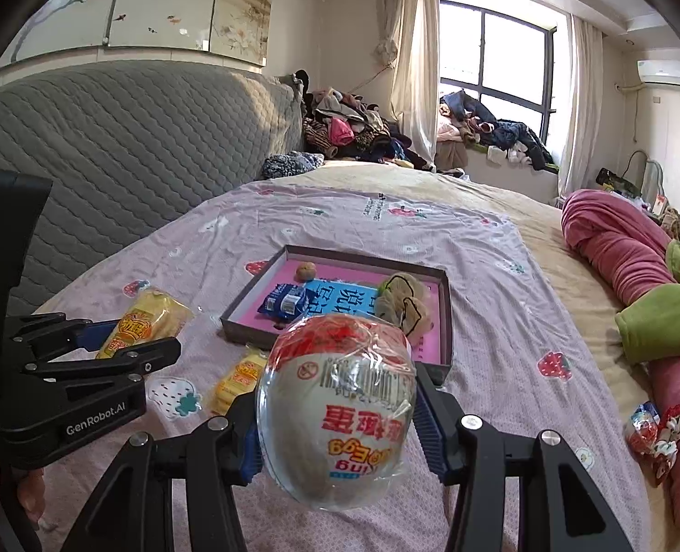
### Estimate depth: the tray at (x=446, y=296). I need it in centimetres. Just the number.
42.9

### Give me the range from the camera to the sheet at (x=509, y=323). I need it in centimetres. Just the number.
39.6

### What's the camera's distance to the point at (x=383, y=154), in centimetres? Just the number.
186.0

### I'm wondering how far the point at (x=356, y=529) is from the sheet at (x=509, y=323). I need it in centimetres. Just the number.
37.9

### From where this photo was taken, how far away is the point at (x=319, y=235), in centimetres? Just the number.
62.6

